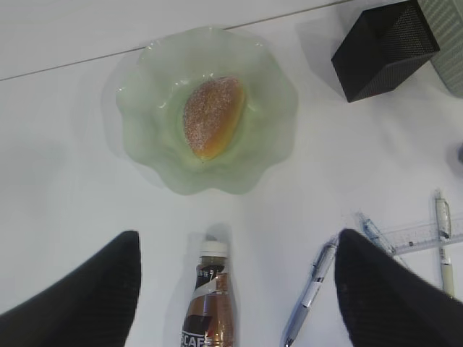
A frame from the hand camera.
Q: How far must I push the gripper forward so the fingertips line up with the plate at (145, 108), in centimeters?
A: Still 34.6 centimeters.
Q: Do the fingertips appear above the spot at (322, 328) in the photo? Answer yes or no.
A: Yes.
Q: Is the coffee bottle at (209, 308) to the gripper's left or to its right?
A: Left, judging by the image.
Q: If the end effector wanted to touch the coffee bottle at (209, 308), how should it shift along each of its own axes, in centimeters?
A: Shift 2.8 centimeters left, 20.9 centimeters down and 19.8 centimeters forward.
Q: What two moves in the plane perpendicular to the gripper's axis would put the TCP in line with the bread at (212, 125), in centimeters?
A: Aligning the claw with the bread at (212, 125) in the gripper's frame takes 2.7 centimeters left and 3.7 centimeters down.
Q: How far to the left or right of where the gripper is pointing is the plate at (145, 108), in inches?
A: For the plate at (145, 108): 4.5 inches left.
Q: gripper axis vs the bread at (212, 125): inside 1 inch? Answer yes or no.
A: no
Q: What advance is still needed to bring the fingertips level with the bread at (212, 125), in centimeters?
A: 30.1 centimeters forward.
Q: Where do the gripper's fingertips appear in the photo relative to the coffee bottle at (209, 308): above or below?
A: In the photo, the gripper's fingertips are above the coffee bottle at (209, 308).
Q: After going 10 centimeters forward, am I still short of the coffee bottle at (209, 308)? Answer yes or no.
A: yes
